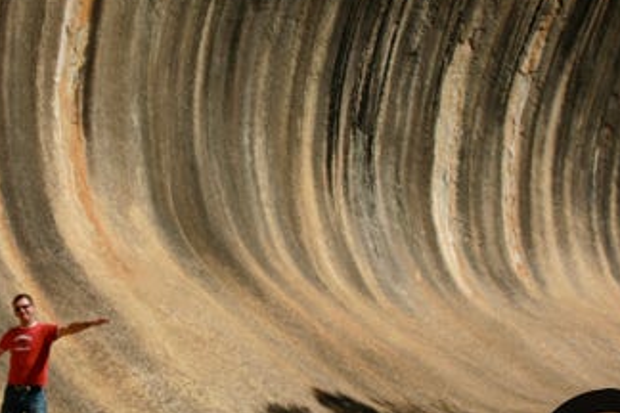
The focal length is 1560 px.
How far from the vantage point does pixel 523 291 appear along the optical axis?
75.2 feet

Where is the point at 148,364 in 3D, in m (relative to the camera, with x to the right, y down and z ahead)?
(-1.30, 1.27, 12.53)

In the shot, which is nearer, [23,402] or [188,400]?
[23,402]

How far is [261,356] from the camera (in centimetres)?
1418

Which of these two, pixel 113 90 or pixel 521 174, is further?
pixel 521 174

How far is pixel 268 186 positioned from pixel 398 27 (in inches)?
162

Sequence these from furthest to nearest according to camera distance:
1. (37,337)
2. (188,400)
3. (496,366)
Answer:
(496,366) → (188,400) → (37,337)

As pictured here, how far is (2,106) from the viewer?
1384 cm

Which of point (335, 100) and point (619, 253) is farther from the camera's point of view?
point (619, 253)

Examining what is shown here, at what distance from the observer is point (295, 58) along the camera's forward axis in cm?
1940

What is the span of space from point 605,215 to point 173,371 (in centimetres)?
1531

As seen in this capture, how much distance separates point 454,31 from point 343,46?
281cm

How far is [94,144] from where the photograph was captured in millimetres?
15214

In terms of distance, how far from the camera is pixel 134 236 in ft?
49.0

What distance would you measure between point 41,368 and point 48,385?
2.49 metres

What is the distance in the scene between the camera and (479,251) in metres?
22.9

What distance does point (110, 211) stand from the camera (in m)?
14.9

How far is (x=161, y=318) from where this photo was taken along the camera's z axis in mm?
13589

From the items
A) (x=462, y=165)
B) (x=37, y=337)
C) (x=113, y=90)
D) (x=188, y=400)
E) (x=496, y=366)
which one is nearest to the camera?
(x=37, y=337)

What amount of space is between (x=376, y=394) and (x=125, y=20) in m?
4.60

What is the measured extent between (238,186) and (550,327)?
6355 mm

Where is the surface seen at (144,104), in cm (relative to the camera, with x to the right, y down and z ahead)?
(-173, -107, 1629)

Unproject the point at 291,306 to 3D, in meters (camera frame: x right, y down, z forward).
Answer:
(-0.19, 1.04, 16.15)
